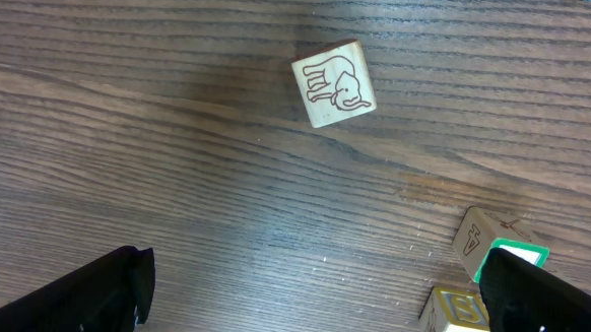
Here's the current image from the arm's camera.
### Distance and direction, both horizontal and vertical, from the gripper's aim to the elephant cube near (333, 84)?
Right 1.3cm, up 3.6cm.

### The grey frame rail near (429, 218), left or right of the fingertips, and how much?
Grey frame rail not found.

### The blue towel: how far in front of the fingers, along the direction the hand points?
Not in view.

